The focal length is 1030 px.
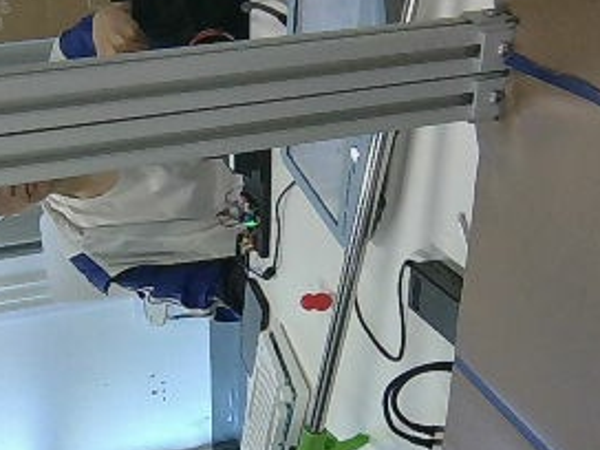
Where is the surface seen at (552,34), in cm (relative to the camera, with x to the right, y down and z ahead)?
(14.8, -11.1, 63.5)

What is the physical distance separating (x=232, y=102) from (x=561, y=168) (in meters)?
0.20

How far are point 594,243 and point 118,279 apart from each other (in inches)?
46.95

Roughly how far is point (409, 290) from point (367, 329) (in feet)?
0.54

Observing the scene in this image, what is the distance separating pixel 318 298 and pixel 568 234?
584 millimetres

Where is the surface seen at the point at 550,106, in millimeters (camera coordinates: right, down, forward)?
(150, -70, 647)

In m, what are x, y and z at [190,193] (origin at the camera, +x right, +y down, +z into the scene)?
(-0.180, -0.053, 1.693)

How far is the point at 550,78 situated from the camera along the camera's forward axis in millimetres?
639

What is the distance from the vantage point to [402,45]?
0.64m

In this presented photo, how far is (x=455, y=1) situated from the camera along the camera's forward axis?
0.87 meters

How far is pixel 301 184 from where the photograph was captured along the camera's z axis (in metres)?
1.17

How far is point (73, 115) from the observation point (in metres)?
0.57

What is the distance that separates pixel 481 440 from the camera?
2.565 feet

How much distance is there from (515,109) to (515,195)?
5.6 cm

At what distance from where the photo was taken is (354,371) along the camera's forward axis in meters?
1.19

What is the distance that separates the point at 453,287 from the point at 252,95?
35.5cm

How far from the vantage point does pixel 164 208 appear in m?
1.69

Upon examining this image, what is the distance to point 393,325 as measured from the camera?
1.06m
